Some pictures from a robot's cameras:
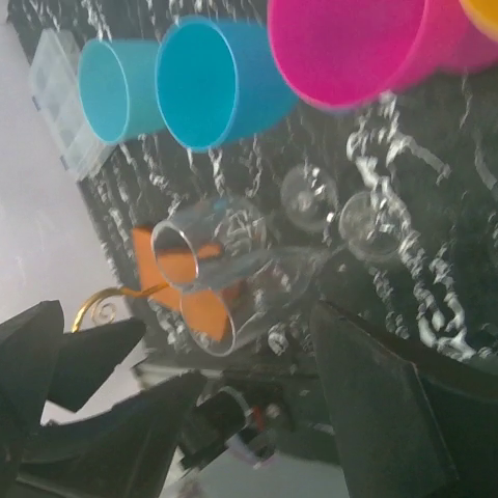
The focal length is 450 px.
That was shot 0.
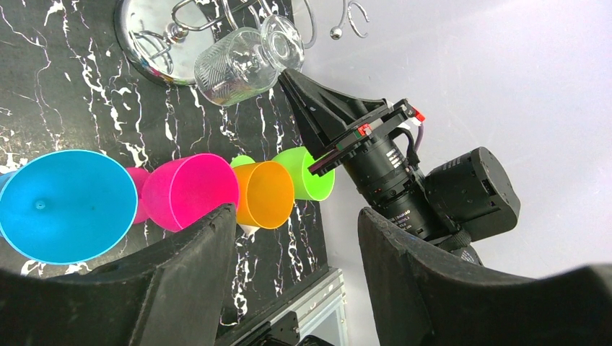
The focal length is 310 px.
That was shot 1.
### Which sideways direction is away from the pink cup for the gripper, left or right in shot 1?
right

